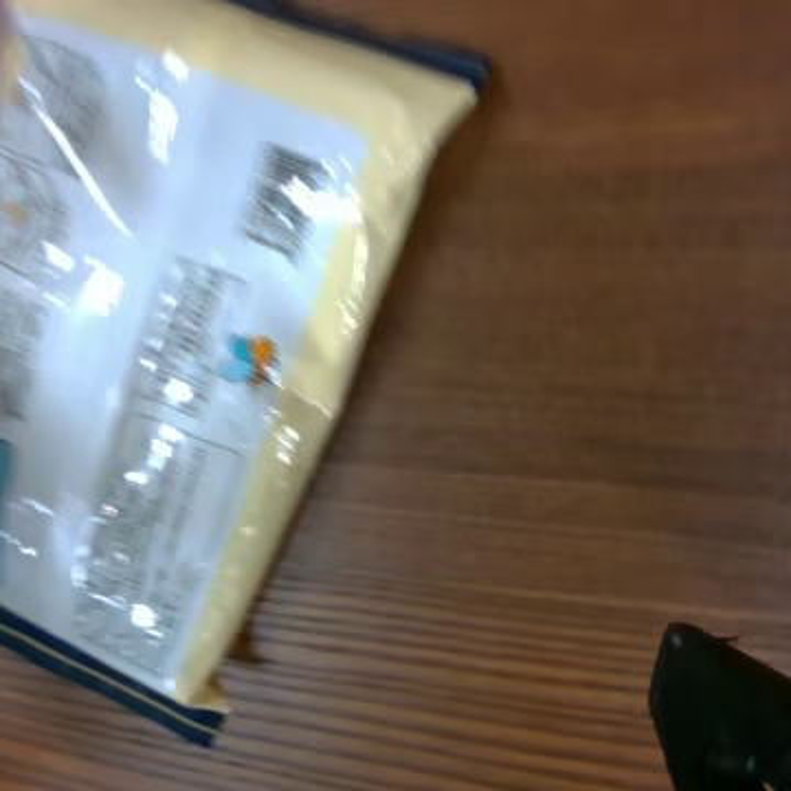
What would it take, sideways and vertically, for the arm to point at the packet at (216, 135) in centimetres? 2.6 cm left; 5.5 cm up
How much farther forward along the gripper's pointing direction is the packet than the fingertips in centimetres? 13.1 cm
